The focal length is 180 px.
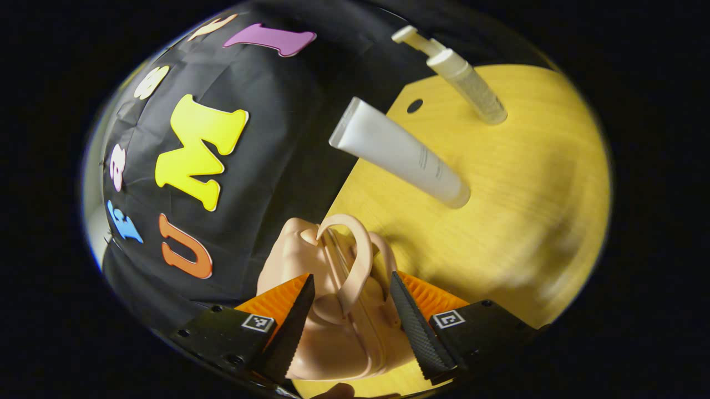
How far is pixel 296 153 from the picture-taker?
0.399 metres

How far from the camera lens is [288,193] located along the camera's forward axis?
434 mm

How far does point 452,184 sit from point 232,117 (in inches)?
19.01

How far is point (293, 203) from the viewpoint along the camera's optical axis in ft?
1.468

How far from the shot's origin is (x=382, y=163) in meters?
0.122

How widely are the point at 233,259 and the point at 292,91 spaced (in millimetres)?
598

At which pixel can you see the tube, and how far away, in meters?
[402,152], 0.116 meters

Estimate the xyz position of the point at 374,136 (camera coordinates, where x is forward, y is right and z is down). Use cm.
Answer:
(10.7, 1.3, -4.8)

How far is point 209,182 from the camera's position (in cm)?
36.0

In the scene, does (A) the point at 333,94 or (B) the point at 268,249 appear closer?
(A) the point at 333,94

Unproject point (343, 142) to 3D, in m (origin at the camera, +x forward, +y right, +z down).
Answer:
(0.104, -0.007, -0.042)

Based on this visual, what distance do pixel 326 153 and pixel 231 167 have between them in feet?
0.842

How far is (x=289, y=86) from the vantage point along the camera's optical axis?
320 millimetres

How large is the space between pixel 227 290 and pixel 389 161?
80.3 centimetres

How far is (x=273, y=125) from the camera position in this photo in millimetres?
354

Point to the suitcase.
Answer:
(333, 321)

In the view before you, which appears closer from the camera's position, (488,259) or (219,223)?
(488,259)

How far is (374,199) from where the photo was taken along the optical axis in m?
0.317

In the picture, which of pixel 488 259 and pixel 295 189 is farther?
pixel 295 189
